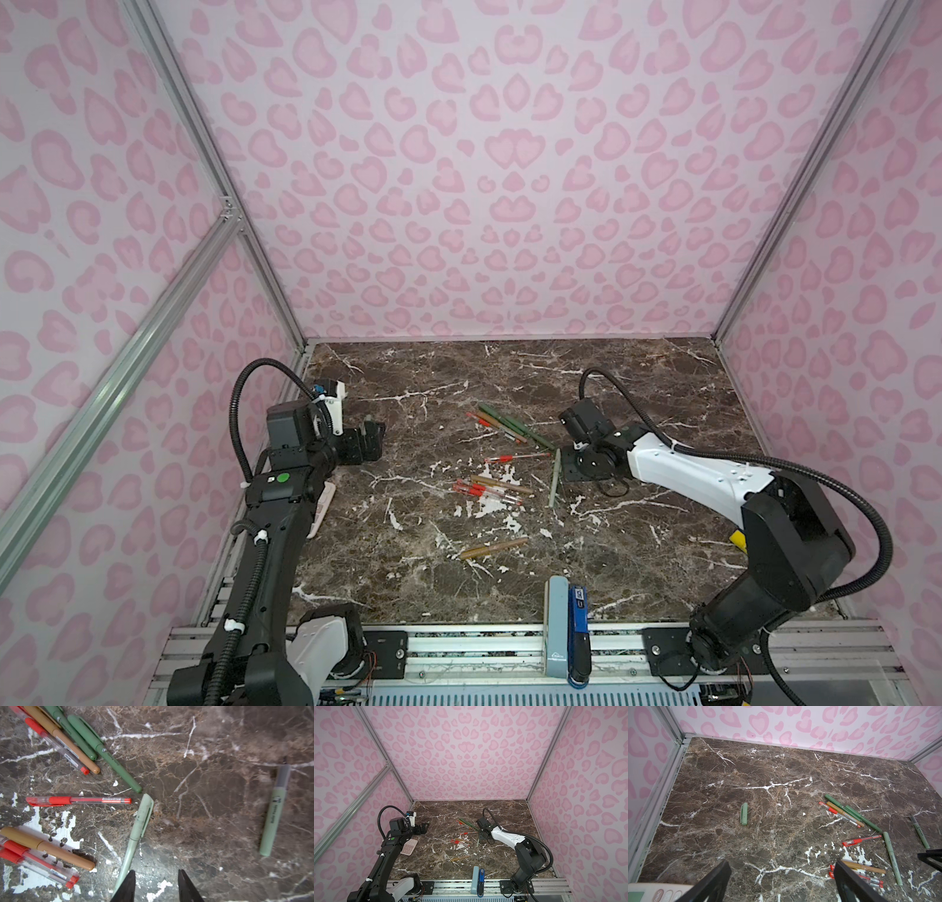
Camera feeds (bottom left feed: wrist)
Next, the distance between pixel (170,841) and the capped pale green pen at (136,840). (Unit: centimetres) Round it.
approximately 5 centimetres
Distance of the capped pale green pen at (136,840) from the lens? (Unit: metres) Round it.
approximately 0.15 metres
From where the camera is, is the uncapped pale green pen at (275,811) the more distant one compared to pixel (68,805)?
no
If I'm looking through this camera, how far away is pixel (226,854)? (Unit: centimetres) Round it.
approximately 15 centimetres
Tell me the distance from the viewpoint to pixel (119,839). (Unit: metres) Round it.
approximately 0.16 metres
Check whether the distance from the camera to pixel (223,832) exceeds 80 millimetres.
yes
